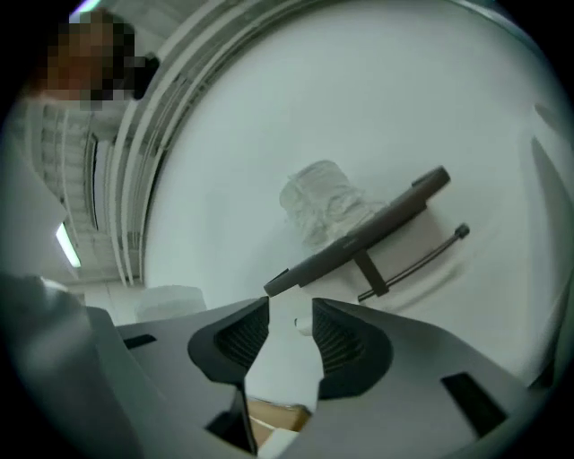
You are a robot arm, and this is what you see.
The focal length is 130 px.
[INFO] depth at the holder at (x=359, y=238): 0.138 m.
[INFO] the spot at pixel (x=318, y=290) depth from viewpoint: 0.262 m.
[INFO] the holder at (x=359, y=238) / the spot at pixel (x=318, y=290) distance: 0.171 m.
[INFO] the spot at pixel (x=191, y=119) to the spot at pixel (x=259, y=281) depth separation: 0.426 m.
